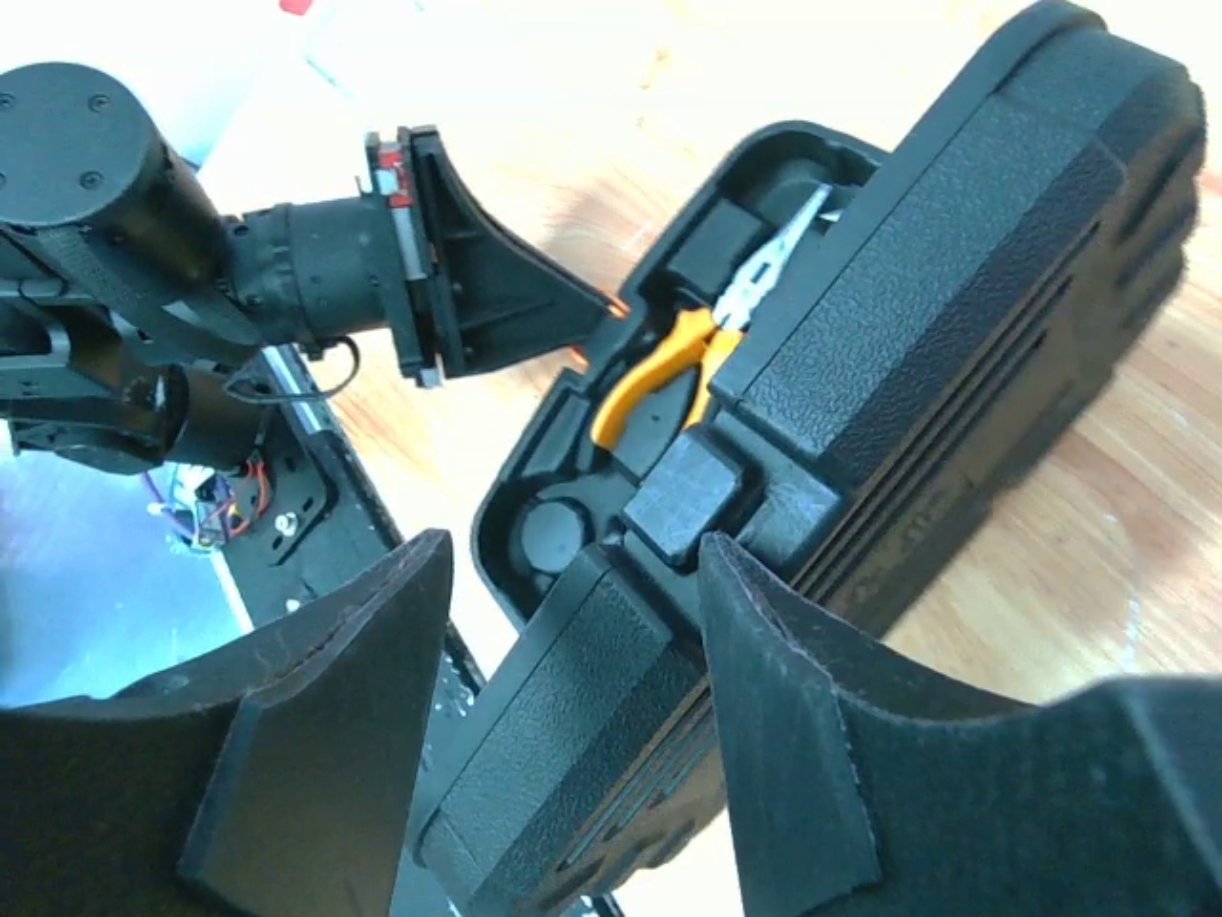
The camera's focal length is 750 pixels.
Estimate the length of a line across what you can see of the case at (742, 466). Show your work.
Real size: about 23.7 cm
Edge pixels: (413, 840), (1120, 40)
Size in the image = sqrt((1120 - 413)^2 + (840 - 40)^2) = 1068 px
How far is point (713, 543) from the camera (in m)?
0.140
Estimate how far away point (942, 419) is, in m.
0.154
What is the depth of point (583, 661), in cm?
17.0
